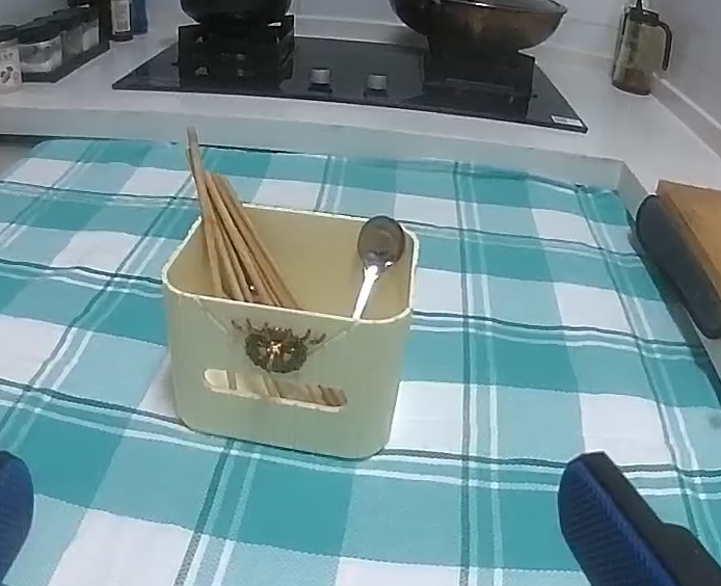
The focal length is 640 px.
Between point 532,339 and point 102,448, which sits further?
point 532,339

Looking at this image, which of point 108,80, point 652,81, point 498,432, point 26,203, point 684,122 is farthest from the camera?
point 652,81

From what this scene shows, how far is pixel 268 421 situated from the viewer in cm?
43.0

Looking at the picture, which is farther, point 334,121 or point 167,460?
point 334,121

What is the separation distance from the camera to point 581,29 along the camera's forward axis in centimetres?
127.3

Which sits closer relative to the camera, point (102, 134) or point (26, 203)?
point (26, 203)

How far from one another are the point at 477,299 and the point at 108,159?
21.24 inches

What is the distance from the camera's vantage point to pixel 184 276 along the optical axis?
1.408ft

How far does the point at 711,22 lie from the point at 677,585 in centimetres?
116.2

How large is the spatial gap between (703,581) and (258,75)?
3.370 feet

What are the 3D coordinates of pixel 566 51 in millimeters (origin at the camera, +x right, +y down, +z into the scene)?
(472, -530, 1305)

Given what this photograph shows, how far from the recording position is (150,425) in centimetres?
44.7

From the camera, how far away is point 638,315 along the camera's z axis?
0.626m

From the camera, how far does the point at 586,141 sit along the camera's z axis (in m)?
0.886

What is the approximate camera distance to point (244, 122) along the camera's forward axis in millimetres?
849

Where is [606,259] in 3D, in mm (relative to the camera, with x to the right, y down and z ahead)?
(293, -37, 719)

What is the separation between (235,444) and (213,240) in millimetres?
149

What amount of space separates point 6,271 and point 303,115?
1.504ft

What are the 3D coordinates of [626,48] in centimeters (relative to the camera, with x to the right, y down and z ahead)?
(56.2, -49.3, 117.0)

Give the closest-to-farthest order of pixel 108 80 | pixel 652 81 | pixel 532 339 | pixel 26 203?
pixel 532 339 → pixel 26 203 → pixel 108 80 → pixel 652 81

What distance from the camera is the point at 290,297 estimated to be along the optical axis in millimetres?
469

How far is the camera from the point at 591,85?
118.4 cm

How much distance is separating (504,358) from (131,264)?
1.232 feet
